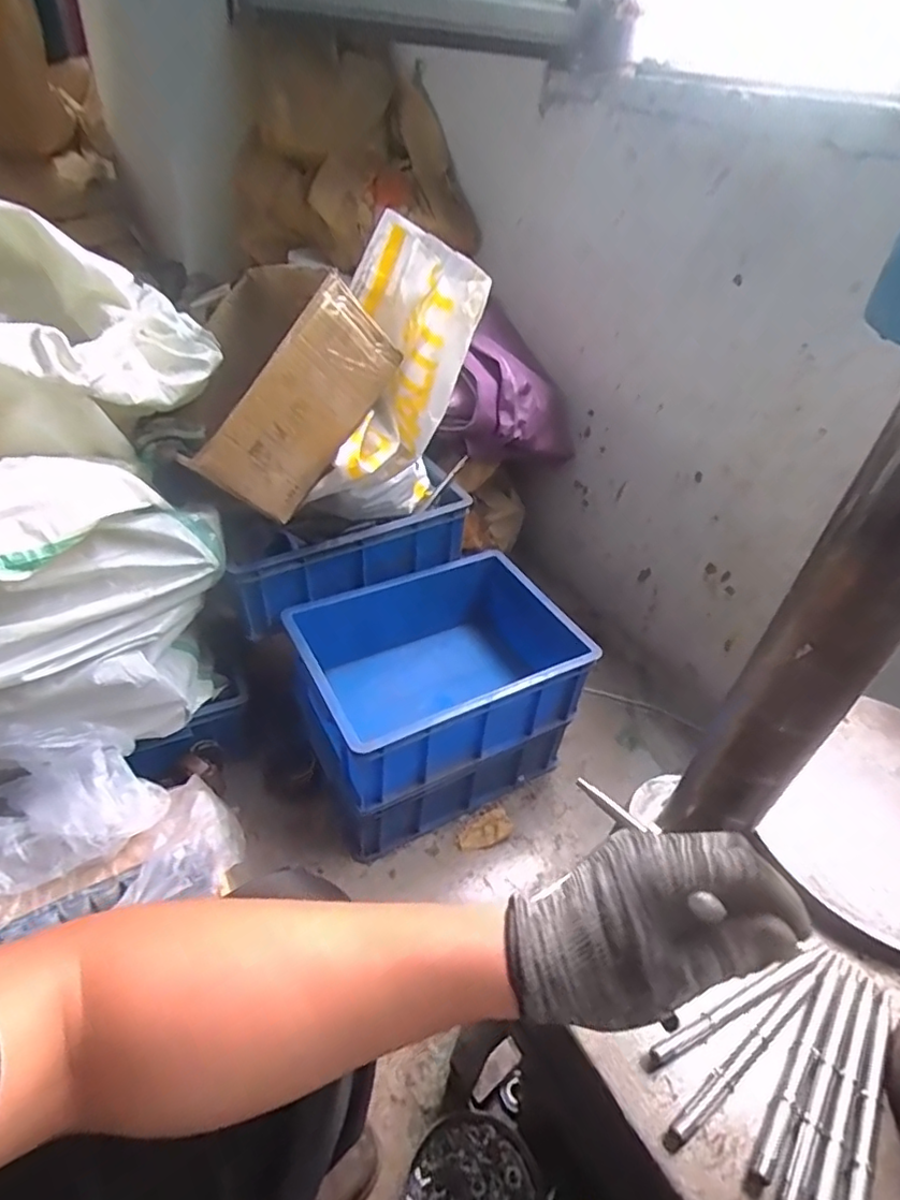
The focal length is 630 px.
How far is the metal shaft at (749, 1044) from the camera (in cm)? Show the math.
Opposite edges: (827, 948), (665, 1149)
Real size ~ 17.5 cm
Size in the image = sqrt((827 - 665)**2 + (1149 - 948)**2) = 258 px
Distance from the camera = focal length * real size / size in the image = 630 * 17.5 / 258 = 42.7 cm
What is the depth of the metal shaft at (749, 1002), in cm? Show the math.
Opposite edges: (643, 1064), (827, 947)
Real size ~ 15.3 cm
Size in the image = sqrt((827 - 643)**2 + (1064 - 947)**2) = 218 px
Distance from the camera = focal length * real size / size in the image = 630 * 15.3 / 218 = 44.2 cm
